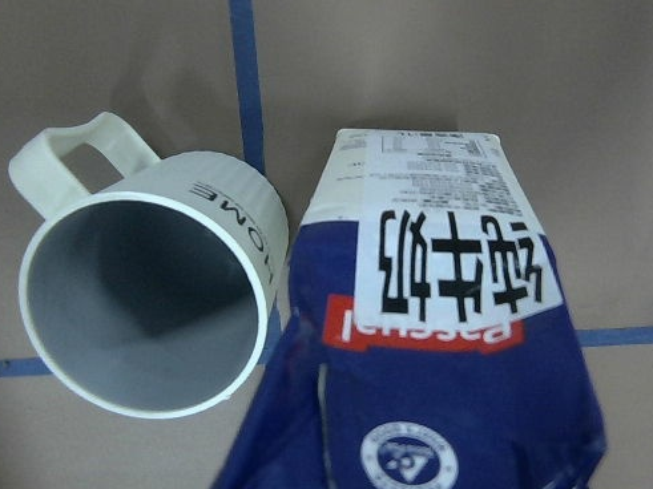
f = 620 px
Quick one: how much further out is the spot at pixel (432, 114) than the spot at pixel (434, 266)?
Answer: 4.7 inches.
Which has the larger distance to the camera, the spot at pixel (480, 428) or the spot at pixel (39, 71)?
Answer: The spot at pixel (39, 71).
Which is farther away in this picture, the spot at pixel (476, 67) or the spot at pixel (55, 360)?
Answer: The spot at pixel (476, 67).
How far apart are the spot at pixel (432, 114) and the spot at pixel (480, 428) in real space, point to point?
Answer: 7.3 inches.
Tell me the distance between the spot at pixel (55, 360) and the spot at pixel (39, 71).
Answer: 5.4 inches.
